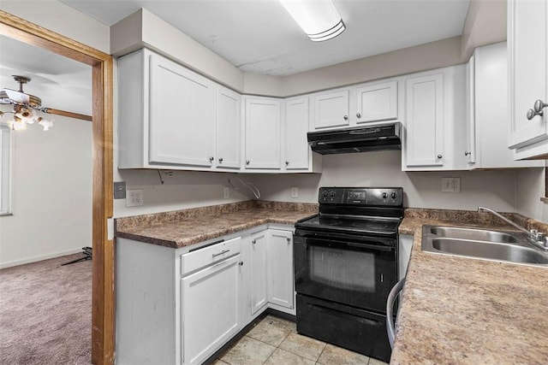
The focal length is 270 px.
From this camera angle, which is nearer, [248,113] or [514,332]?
[514,332]

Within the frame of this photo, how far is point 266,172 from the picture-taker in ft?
8.68

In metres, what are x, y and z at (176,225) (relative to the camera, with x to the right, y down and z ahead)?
(-0.72, 0.32, 1.99)

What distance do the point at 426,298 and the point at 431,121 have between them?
68.4 inches

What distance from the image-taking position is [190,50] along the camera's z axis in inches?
76.5

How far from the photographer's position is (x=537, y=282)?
85cm

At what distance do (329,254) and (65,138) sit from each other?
4429mm

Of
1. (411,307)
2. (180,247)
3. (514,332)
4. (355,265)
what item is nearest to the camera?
(514,332)

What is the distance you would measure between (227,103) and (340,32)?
1.08 m

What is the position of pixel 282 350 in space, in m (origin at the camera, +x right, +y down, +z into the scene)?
(0.06, 1.20, 1.92)

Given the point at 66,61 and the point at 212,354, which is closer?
the point at 212,354

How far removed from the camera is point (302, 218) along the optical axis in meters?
2.32

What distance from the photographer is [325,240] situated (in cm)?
198

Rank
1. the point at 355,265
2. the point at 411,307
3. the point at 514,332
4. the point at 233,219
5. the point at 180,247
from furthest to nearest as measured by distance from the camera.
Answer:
the point at 233,219
the point at 355,265
the point at 180,247
the point at 411,307
the point at 514,332

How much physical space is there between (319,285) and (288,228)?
0.50 metres

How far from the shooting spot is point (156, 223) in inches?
79.0

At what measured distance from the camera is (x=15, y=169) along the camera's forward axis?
3.72 meters

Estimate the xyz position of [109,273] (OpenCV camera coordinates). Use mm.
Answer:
(-1066, 592, 1733)

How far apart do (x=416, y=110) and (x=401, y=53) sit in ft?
1.57

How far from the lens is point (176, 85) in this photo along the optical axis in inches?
73.7

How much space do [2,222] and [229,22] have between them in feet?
13.6

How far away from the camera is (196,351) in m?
1.61

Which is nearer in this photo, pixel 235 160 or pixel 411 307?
pixel 411 307
